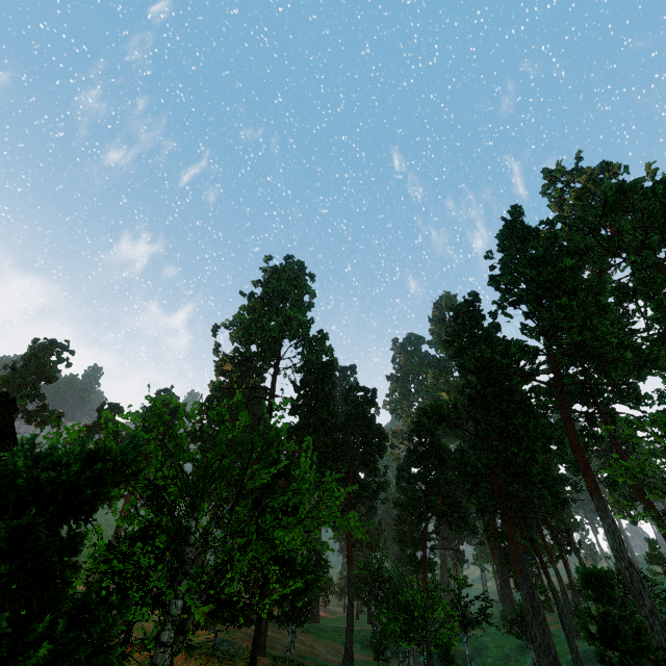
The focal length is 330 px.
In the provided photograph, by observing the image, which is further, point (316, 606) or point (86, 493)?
point (316, 606)

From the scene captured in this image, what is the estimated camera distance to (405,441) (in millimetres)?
69438

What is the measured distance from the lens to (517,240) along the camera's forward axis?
39719mm

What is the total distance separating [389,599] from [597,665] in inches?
752

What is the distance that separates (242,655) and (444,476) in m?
24.7

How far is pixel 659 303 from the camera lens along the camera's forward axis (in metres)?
24.0

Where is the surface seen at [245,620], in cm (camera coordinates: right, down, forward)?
(-439, 1437, 1662)

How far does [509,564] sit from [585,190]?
5414cm

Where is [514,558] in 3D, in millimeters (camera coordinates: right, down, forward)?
(14076, 17464, 25812)

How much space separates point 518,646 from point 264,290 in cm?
5763

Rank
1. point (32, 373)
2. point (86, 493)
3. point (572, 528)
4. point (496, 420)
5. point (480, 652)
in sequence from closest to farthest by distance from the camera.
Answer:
point (86, 493), point (496, 420), point (480, 652), point (32, 373), point (572, 528)

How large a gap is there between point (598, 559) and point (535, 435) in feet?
267

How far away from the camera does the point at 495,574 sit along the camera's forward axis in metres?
70.4

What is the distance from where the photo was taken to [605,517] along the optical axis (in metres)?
24.2

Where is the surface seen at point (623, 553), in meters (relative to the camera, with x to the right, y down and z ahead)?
(19.83, 15.01, 22.70)

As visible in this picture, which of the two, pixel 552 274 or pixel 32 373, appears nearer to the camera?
pixel 552 274

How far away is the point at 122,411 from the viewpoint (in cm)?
5734

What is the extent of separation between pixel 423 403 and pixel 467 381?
137 ft

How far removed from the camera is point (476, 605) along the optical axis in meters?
77.3

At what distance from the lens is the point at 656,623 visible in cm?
2038

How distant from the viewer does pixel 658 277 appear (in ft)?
92.1

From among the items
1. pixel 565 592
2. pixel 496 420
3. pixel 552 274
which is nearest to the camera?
pixel 496 420

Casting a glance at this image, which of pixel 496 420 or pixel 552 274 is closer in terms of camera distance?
pixel 496 420
